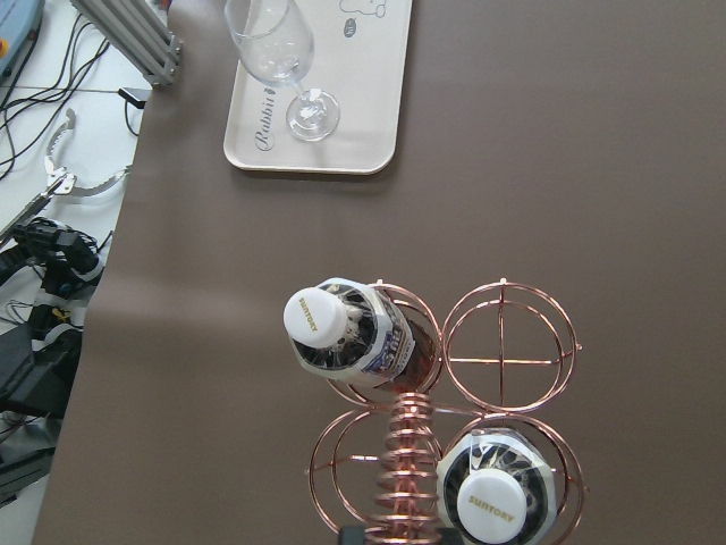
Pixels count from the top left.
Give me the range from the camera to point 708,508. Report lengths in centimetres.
48.7
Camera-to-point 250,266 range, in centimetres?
64.4
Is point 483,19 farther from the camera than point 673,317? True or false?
true
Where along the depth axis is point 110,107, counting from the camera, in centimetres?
93.6
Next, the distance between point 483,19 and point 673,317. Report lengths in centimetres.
40.2
